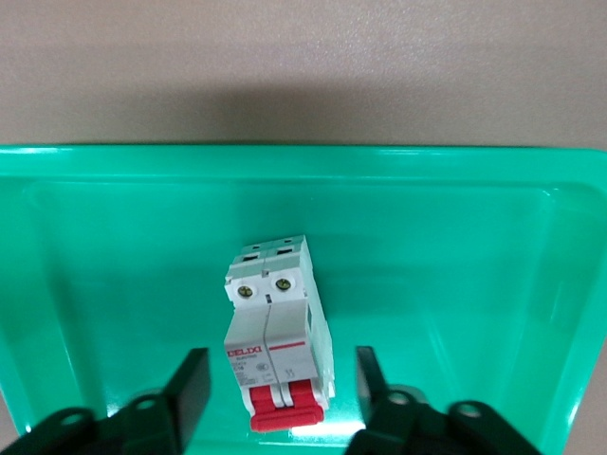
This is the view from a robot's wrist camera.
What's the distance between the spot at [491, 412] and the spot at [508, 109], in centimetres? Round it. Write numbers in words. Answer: Fourteen centimetres.
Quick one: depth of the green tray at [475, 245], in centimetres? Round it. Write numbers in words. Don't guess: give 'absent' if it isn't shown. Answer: Twenty centimetres.
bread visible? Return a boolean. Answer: False
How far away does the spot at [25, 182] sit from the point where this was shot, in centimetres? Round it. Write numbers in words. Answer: Nineteen centimetres.
